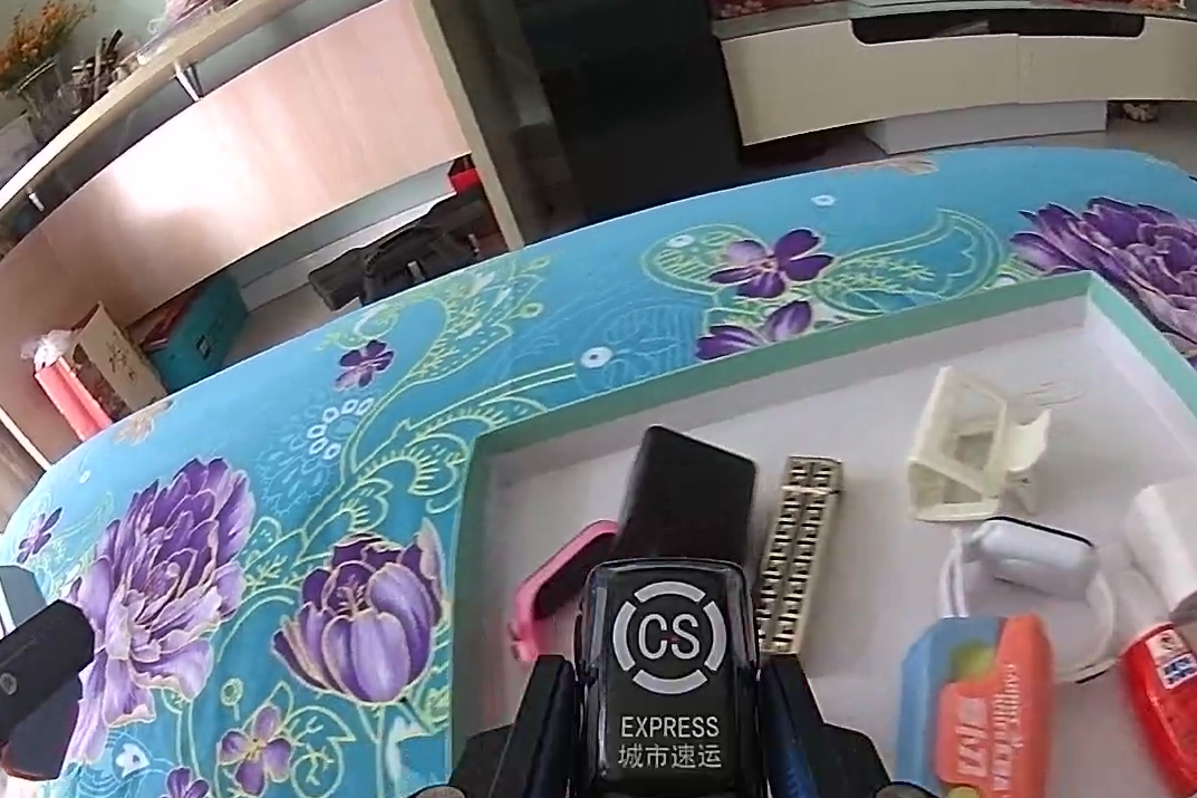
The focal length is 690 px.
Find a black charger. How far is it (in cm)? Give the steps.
Pixel: (686, 492)
Edge pixels: (626, 492), (752, 503)
Apparent size = √((752 - 626)² + (503 - 492)²) = 126 px
Actual size ≈ 4.1 cm
Depth = focal length × actual size / apparent size = 690 × 4.1 / 126 = 22.5 cm
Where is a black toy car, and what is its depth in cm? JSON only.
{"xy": [672, 738], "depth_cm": 9.6}
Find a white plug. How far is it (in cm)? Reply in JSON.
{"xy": [1194, 554], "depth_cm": 16.4}
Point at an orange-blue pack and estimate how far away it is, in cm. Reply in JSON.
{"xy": [976, 727], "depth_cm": 15.1}
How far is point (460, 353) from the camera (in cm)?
36.5
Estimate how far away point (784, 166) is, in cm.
131.6
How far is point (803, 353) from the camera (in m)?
0.273
